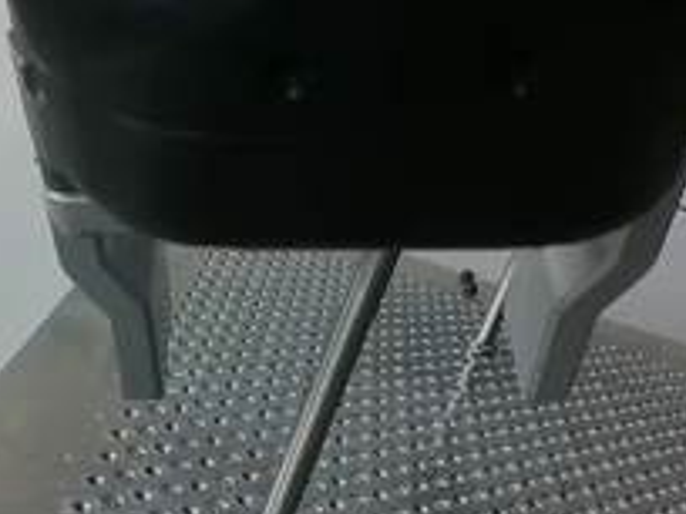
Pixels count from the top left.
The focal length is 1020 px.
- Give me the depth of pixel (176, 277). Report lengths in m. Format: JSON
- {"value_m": 0.624}
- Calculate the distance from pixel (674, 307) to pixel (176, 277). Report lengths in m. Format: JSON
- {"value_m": 0.855}
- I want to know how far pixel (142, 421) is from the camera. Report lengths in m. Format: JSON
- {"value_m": 0.452}
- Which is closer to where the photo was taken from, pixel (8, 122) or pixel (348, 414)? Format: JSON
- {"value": "pixel (348, 414)"}
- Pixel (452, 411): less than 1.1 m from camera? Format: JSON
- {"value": true}
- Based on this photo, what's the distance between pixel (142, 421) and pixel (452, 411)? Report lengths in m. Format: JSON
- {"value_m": 0.197}
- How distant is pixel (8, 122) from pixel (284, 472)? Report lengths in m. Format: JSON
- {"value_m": 1.027}
